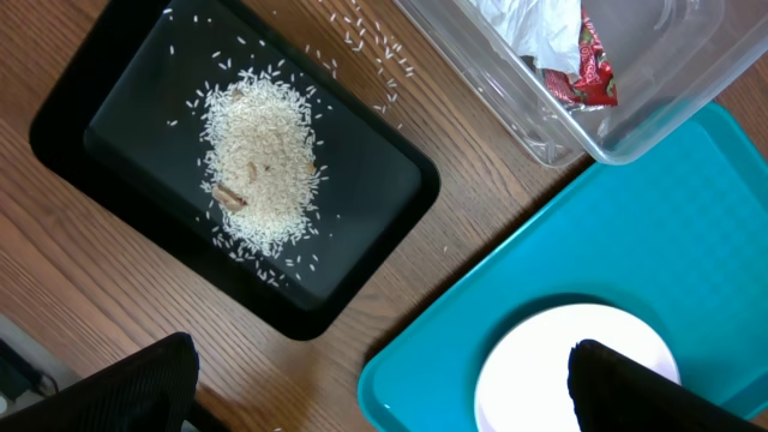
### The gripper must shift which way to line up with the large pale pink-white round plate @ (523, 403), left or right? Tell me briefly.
Right, no doubt.

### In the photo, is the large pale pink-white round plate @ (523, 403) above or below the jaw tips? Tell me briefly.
The large pale pink-white round plate @ (523, 403) appears below the jaw tips in the photo.

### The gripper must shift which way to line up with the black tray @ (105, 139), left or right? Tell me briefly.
Left, no doubt.

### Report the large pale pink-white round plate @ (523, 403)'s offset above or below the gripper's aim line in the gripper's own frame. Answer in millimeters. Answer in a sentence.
Move the gripper 249 mm down.

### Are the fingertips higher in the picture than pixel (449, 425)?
Yes.

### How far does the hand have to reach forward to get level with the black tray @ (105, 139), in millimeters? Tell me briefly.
Around 248 mm to go.

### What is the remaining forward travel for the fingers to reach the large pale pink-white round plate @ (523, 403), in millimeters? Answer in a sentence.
It's 182 mm.

